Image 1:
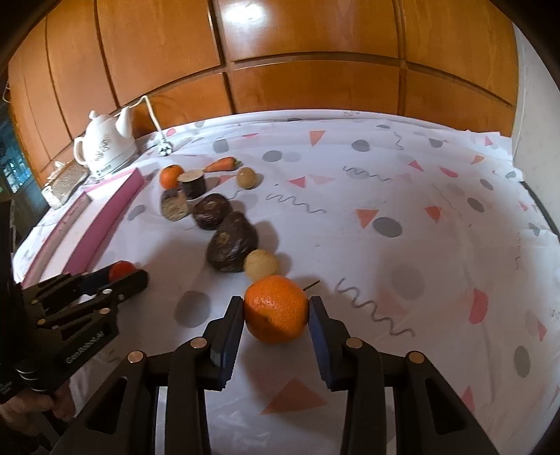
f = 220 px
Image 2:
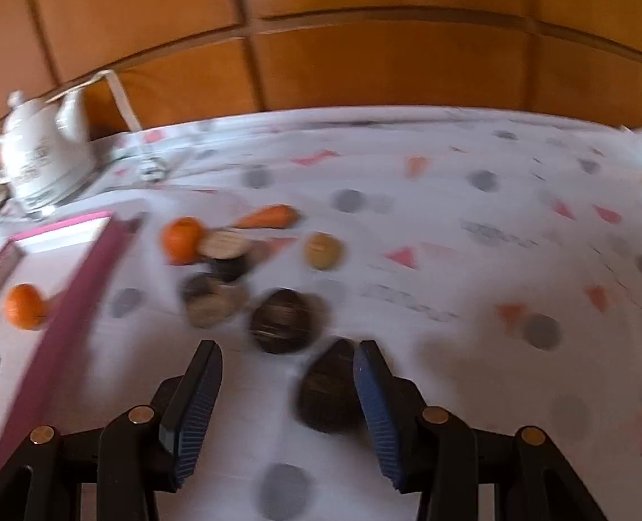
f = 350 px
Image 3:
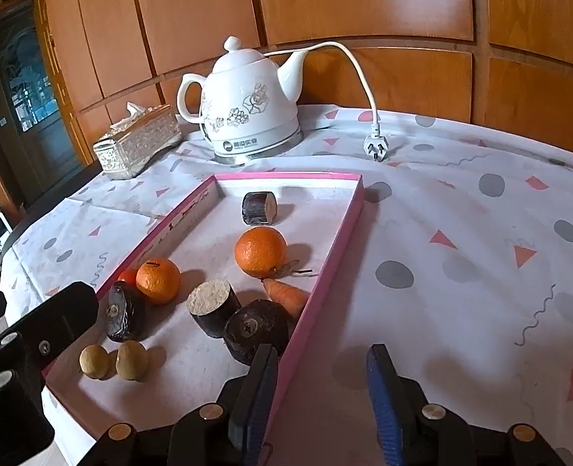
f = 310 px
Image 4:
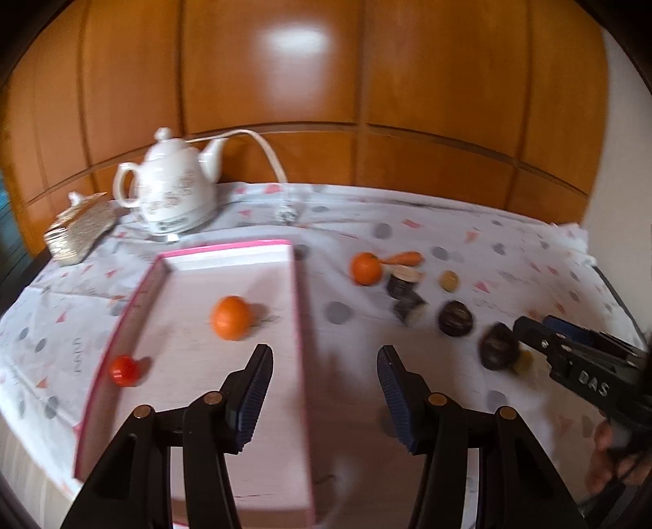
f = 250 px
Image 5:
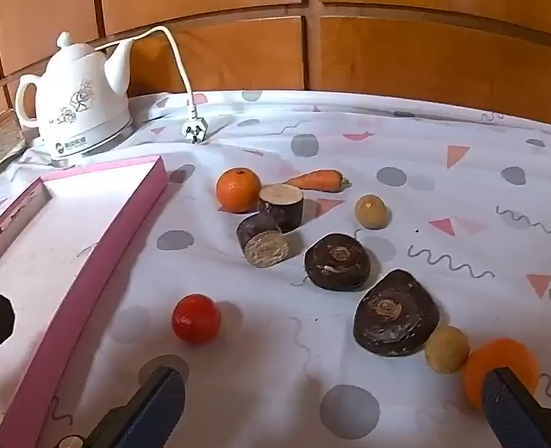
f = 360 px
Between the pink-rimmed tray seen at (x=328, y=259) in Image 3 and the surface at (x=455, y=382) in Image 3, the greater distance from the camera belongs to the pink-rimmed tray seen at (x=328, y=259) in Image 3.
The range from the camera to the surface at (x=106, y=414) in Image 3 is seventeen centimetres.
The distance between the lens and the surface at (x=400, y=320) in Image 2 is twenty-two centimetres.
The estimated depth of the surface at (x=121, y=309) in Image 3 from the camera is twenty-two centimetres.
